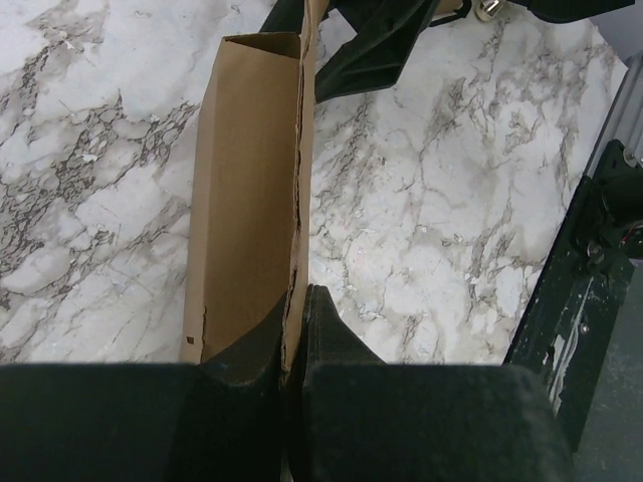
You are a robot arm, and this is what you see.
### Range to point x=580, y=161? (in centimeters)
Maybe 51.7 cm.

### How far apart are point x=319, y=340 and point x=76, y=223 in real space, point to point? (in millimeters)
I get 246 mm.

